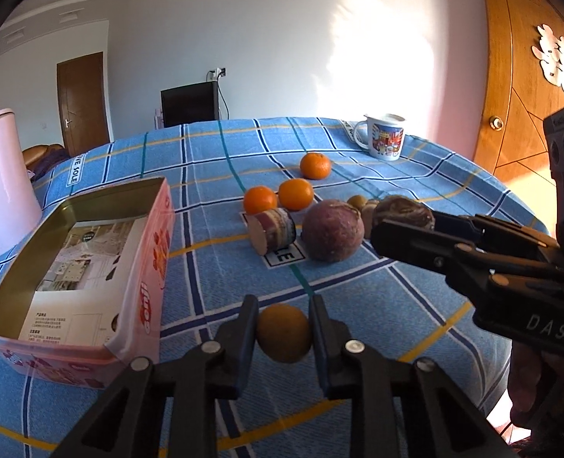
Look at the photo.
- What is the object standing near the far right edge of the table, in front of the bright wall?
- It is a white mug with a colourful picture on it.
- Is the small brownish-yellow fruit at (x=284, y=337) or the blue checked tablecloth at (x=425, y=163) the nearer one?
- the small brownish-yellow fruit
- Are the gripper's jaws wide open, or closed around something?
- The jaws are closed around a small round object.
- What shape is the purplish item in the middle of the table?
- It is roughly round, like a ball.
